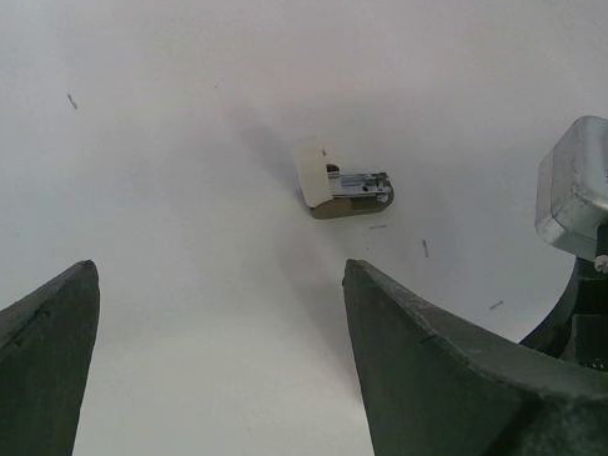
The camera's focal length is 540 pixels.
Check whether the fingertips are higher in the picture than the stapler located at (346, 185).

Nope.

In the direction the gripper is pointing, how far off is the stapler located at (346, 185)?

Still 150 millimeters.

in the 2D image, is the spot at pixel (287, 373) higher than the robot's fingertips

Nope.

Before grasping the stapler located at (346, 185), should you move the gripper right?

Yep

